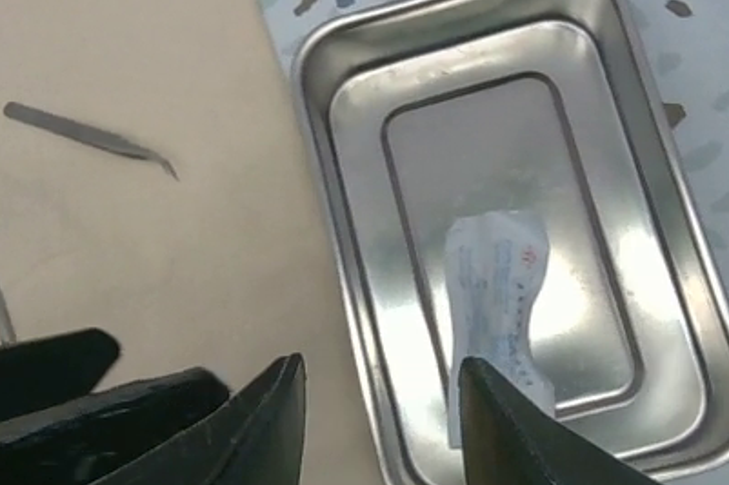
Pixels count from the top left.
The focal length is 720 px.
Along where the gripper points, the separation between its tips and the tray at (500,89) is 233 millimetres.
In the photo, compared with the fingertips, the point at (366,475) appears lower.
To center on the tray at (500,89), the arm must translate right.
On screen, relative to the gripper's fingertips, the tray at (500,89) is higher.
